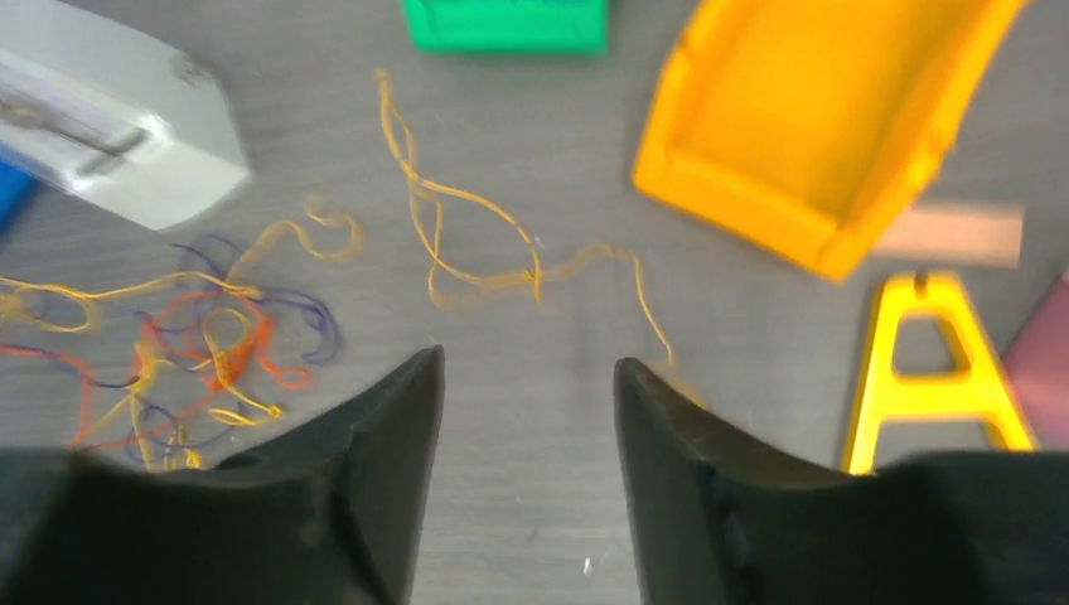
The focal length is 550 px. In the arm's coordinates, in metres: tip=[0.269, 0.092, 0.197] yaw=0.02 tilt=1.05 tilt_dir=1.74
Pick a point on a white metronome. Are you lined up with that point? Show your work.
White metronome: at (116, 122)
Going straight down, the gripper lands at: (609, 376)
Error right in the picture ≈ -0.278 m
Error up in the picture ≈ 0.148 m
Picture right, in the arm's axes = (cos(yaw), sin(yaw)) = (cos(0.02), sin(0.02)) = (1.000, 0.020)
Picture up, in the arm's axes = (-sin(yaw), cos(yaw)) = (-0.020, 1.000)
Move = error right × picture right + error up × picture up = -0.278 × (1.000, 0.020) + 0.148 × (-0.020, 1.000) = (-0.281, 0.142) m
Goal = tip + move = (0.269, 0.092) + (-0.281, 0.142) = (-0.012, 0.234) m
Distance to move = √((-0.281)² + 0.142²) = 0.315 m
Lined up (within 0.02 m)? 0.315 ≥ 0.02, so no
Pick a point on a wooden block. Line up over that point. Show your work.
Wooden block: at (959, 232)
Going straight down, the gripper lands at: (609, 376)
Error right in the picture ≈ 0.182 m
Error up in the picture ≈ 0.072 m
Picture right, in the arm's axes = (cos(yaw), sin(yaw)) = (cos(0.02), sin(0.02)) = (1.000, 0.020)
Picture up, in the arm's axes = (-sin(yaw), cos(yaw)) = (-0.020, 1.000)
Move = error right × picture right + error up × picture up = 0.182 × (1.000, 0.020) + 0.072 × (-0.020, 1.000) = (0.181, 0.076) m
Goal = tip + move = (0.269, 0.092) + (0.181, 0.076) = (0.450, 0.168) m
Distance to move = √(0.181² + 0.076²) = 0.196 m
Lined up already (within 0.02 m)? 0.196 ≥ 0.02, so no
